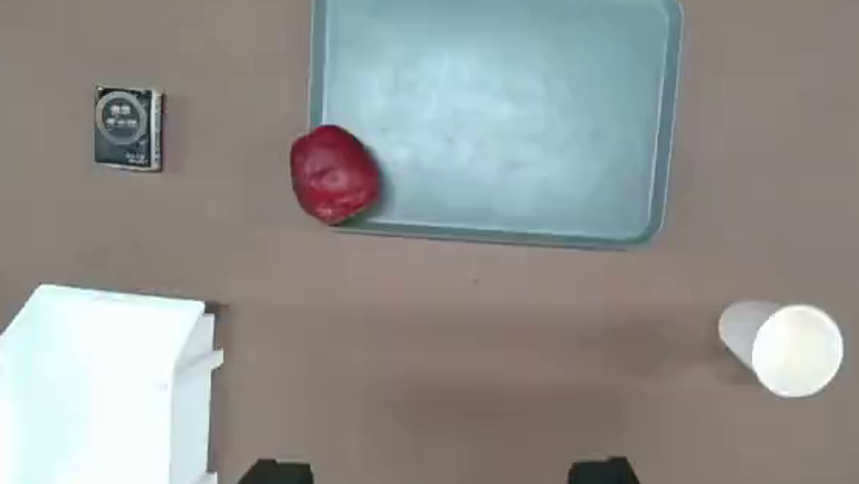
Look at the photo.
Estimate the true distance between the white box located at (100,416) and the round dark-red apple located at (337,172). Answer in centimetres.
around 32.9 centimetres
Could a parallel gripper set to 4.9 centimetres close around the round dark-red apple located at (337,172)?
no
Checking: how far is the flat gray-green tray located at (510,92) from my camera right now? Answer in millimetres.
around 578 millimetres
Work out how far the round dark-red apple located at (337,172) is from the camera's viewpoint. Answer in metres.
around 0.523 metres
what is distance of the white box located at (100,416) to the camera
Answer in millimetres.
around 566 millimetres
